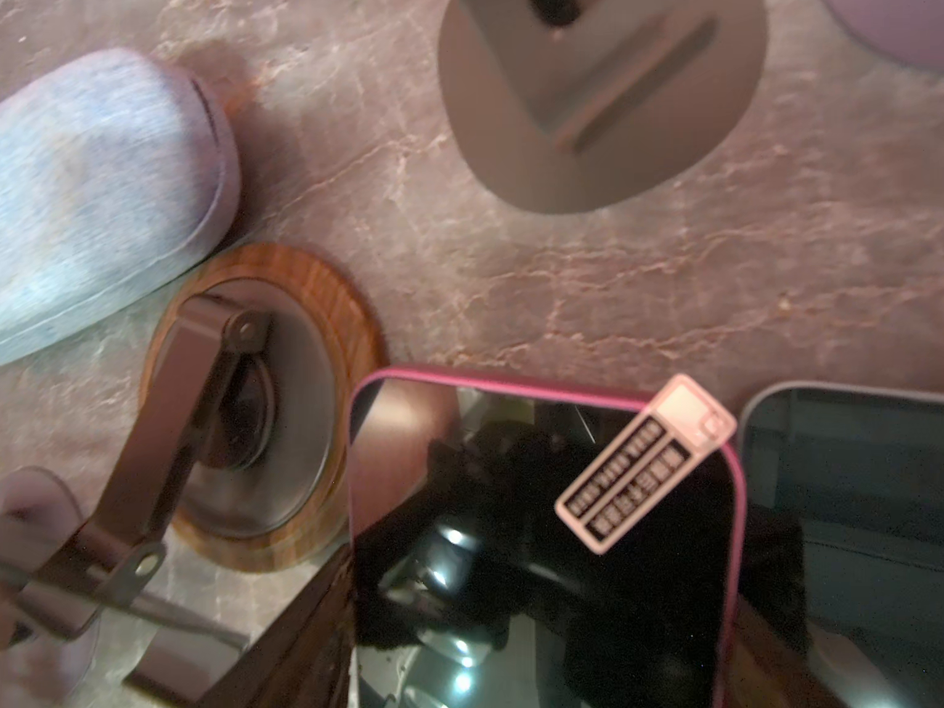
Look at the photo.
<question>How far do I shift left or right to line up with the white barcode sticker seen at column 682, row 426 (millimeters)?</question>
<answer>Right by 28 millimeters</answer>
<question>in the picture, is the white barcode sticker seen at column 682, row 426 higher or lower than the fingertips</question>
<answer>Higher</answer>
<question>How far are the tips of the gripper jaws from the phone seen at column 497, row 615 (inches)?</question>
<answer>0.7 inches</answer>
